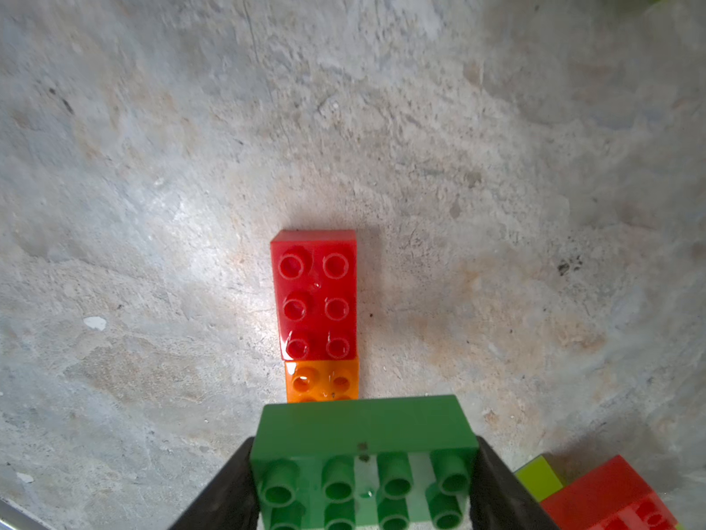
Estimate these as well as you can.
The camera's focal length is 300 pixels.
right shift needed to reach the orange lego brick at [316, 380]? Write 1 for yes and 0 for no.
0
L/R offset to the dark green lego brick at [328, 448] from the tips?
left: 0.9cm
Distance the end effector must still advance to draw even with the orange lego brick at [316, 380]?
around 3.1cm
